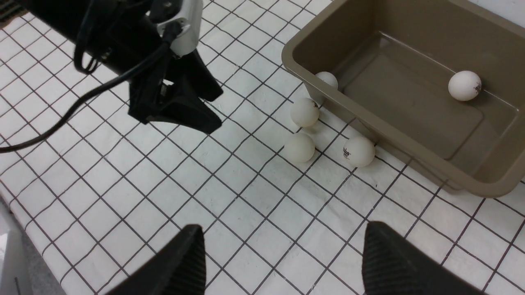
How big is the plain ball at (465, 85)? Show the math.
Actual size: about 3.5 cm
Edge pixels: (465, 71), (465, 100)
Size in the image = 100 - 71 = 29 px
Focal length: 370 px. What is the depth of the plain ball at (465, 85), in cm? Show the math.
Depth = focal length * actual size / size in the image = 370 * 3.5 / 29 = 44.7 cm
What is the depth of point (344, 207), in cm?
40.7
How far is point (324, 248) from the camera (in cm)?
38.9
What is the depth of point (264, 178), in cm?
42.5
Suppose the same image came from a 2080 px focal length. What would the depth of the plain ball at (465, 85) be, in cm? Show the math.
Depth = focal length * actual size / size in the image = 2080 * 3.5 / 29 = 251.0 cm
